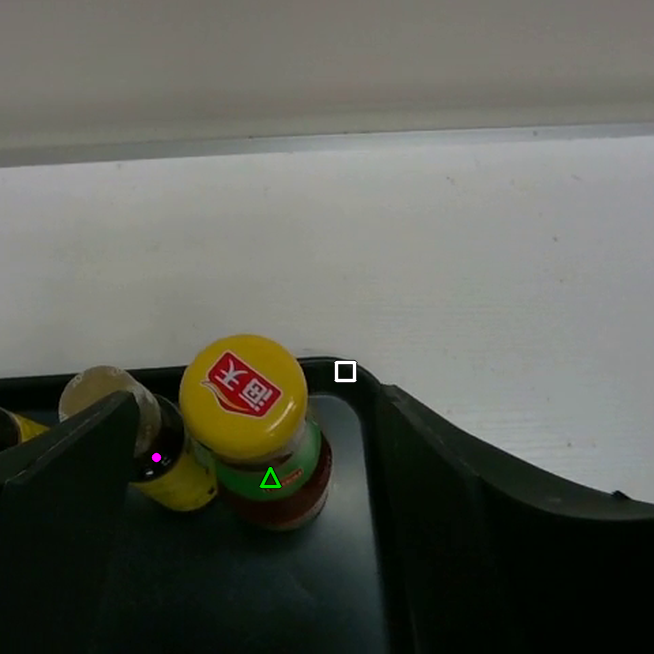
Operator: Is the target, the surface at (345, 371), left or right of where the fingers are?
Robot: Right
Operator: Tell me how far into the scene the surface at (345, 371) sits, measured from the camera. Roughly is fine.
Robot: 12 inches
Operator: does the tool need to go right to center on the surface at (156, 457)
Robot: No
